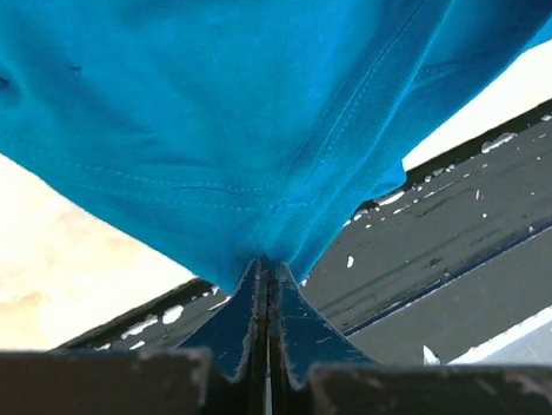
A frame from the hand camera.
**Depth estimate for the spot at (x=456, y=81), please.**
203 millimetres

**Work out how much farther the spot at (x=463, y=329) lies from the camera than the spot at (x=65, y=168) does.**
97 millimetres

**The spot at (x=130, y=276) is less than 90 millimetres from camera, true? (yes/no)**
no

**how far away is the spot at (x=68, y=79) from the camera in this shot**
160 millimetres

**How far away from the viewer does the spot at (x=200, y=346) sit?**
81 millimetres

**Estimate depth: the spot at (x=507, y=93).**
237 millimetres

